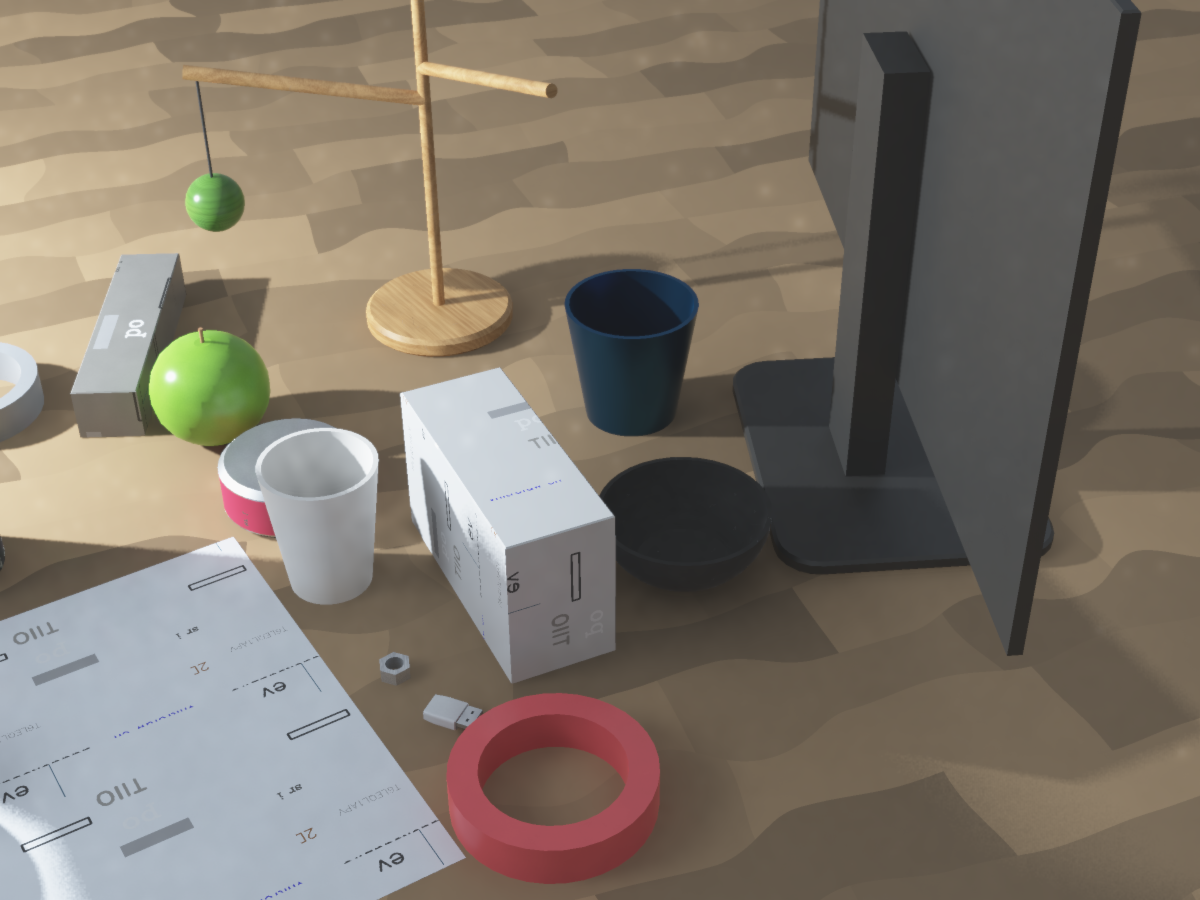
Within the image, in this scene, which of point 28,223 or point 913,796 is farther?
point 28,223

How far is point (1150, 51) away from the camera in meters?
1.638

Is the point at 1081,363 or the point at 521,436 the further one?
the point at 1081,363

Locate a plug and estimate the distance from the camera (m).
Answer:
(450, 712), 0.928 m

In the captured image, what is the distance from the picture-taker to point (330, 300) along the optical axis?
1285mm

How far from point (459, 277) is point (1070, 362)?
61.7 cm

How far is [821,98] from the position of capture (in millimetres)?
1229

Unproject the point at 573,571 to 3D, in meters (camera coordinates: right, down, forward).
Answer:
(-0.014, 0.065, 0.929)

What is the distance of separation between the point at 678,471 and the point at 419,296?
299mm

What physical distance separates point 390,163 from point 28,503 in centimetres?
49.7

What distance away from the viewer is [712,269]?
4.321 feet

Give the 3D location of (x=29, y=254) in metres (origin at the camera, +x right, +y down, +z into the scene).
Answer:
(-0.440, -0.151, 1.343)

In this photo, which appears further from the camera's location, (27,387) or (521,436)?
(27,387)

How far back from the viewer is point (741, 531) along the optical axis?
40.96 inches

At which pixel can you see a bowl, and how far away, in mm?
(687, 522), 1059 mm

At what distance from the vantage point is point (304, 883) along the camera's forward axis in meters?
0.845

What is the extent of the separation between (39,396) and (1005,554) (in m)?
0.663

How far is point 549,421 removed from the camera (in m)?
1.158

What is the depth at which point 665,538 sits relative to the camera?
3.448 feet
